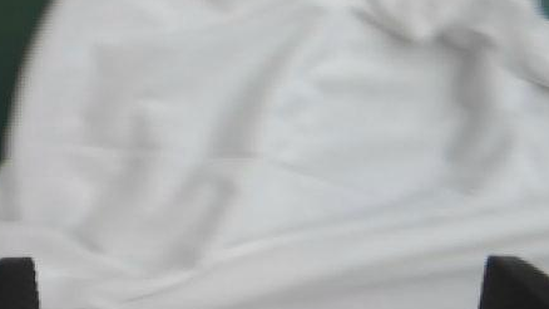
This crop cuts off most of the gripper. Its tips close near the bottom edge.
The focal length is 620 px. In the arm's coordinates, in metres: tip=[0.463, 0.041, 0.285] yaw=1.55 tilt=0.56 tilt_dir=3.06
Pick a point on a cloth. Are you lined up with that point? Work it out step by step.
Cloth: at (292, 111)
Where the gripper would land: (248, 273)
Error right in the image ≈ 0.025 m
Error up in the image ≈ 0.087 m
Image right, in the arm's axes = (cos(yaw), sin(yaw)) = (cos(1.55), sin(1.55)) = (0.021, 1.000)
Image up, in the arm's axes = (-sin(yaw), cos(yaw)) = (-1.000, 0.021)
Move = error right × image right + error up × image up = 0.025 × (0.021, 1.000) + 0.087 × (-1.000, 0.021) = (-0.086, 0.027) m
Goal = tip + move = (0.463, 0.041) + (-0.086, 0.027) = (0.377, 0.068) m
Length of the move = √((-0.086)² + 0.027²) = 0.090 m
Lined up (within 0.02 m)? 0.090 ≥ 0.02, so no
